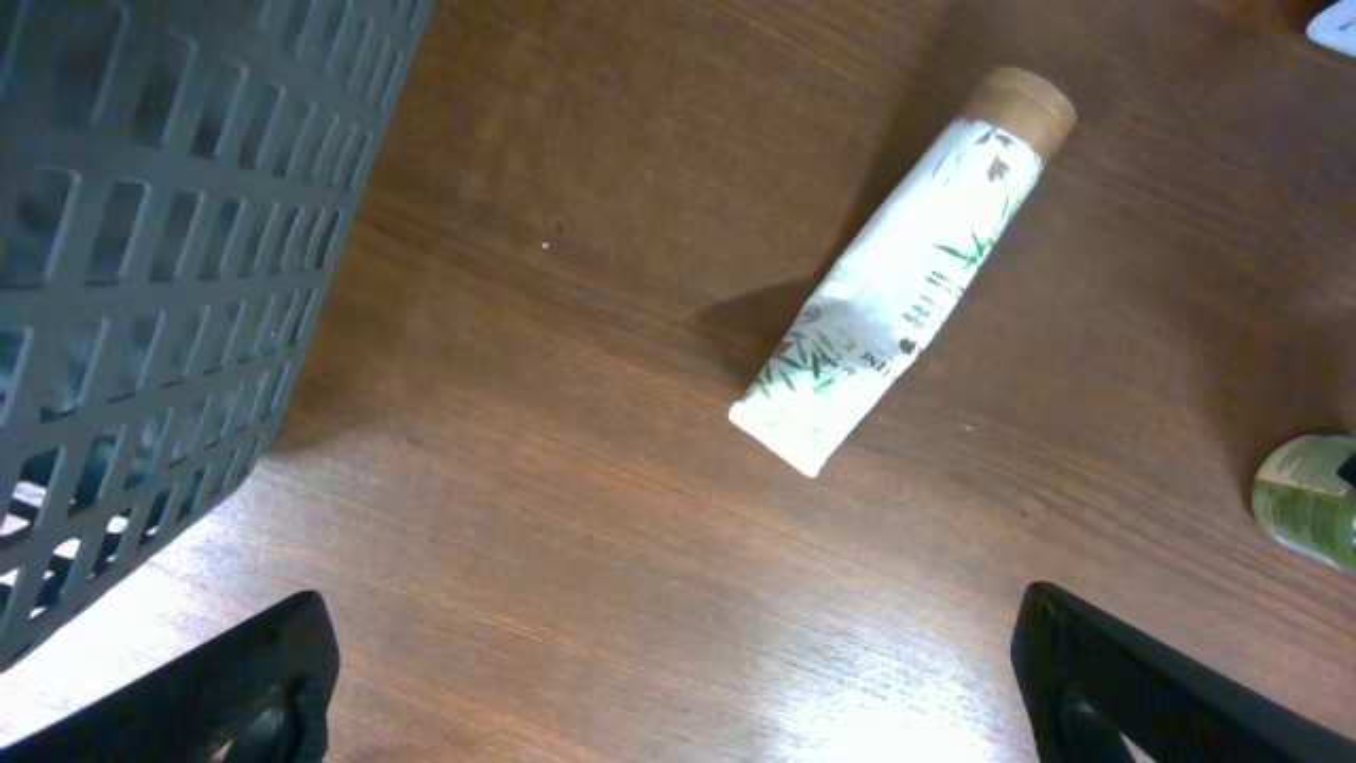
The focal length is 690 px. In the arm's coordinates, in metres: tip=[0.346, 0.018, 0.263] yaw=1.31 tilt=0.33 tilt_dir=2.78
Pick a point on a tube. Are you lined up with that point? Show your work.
Tube: pixel (878, 308)
Where the gripper would land: (659, 382)
Offset right in the image: about 0.106 m
Offset up in the image: about 0.041 m
Image right, in the arm's axes = (cos(yaw), sin(yaw)) = (cos(1.31), sin(1.31)) = (0.258, 0.966)
Image up, in the arm's axes = (-sin(yaw), cos(yaw)) = (-0.966, 0.258)
Move = offset right * image right + offset up * image up = 0.106 * (0.258, 0.966) + 0.041 * (-0.966, 0.258) = (-0.012, 0.113) m
New position = tip + move = (0.346, 0.018) + (-0.012, 0.113) = (0.334, 0.131) m
Distance to move = sqrt((-0.012)^2 + 0.113^2) = 0.114 m
Lined up (within 0.02 m)? 0.114 >= 0.02, so no
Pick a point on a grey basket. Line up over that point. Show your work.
Grey basket: pixel (195, 109)
Where the gripper would land: (659, 382)
Offset right in the image: about -0.123 m
Offset up in the image: about 0.093 m
Image right, in the arm's axes = (cos(yaw), sin(yaw)) = (cos(1.31), sin(1.31)) = (0.258, 0.966)
Image up, in the arm's axes = (-sin(yaw), cos(yaw)) = (-0.966, 0.258)
Move = offset right * image right + offset up * image up = -0.123 * (0.258, 0.966) + 0.093 * (-0.966, 0.258) = (-0.122, -0.095) m
New position = tip + move = (0.346, 0.018) + (-0.122, -0.095) = (0.224, -0.077) m
Distance to move = sqrt((-0.122)^2 + (-0.095)^2) = 0.155 m
Lined up before moving (within 0.02 m)? 0.155 >= 0.02, so no
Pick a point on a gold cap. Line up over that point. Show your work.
Gold cap: pixel (1020, 102)
Where the gripper would land: (659, 382)
Offset right in the image: about 0.159 m
Offset up in the image: about 0.133 m
Image right, in the arm's axes = (cos(yaw), sin(yaw)) = (cos(1.31), sin(1.31)) = (0.258, 0.966)
Image up, in the arm's axes = (-sin(yaw), cos(yaw)) = (-0.966, 0.258)
Move = offset right * image right + offset up * image up = 0.159 * (0.258, 0.966) + 0.133 * (-0.966, 0.258) = (-0.087, 0.188) m
New position = tip + move = (0.346, 0.018) + (-0.087, 0.188) = (0.259, 0.206) m
Distance to move = sqrt((-0.087)^2 + 0.188^2) = 0.207 m
Lined up before moving (within 0.02 m)? 0.207 >= 0.02, so no
